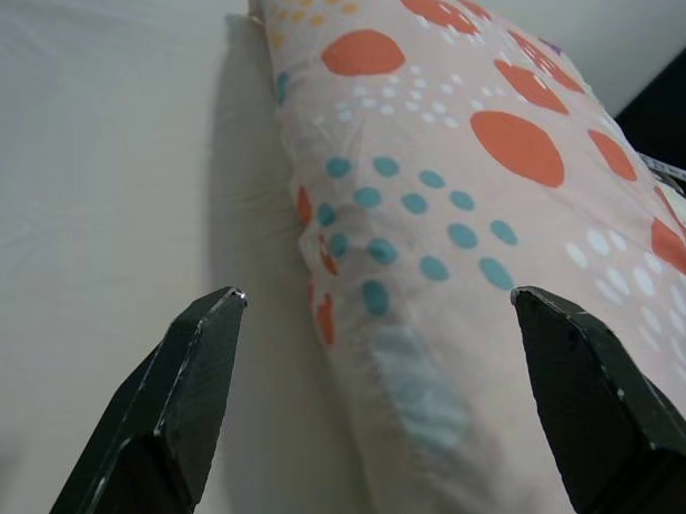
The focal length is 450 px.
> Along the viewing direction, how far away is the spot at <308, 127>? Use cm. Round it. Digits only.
26
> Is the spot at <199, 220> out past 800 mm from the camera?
No
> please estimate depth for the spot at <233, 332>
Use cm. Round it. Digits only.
11
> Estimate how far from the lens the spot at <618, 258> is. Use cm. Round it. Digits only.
24
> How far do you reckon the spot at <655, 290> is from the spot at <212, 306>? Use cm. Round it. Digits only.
24
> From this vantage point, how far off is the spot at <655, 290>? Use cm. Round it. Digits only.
24
